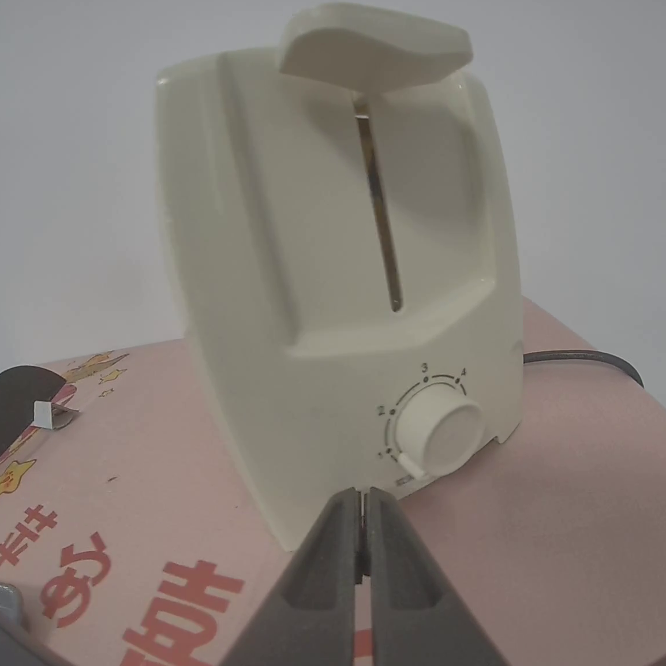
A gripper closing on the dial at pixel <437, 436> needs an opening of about 3.0 cm.
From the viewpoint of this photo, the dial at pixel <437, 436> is 8.7 cm away.
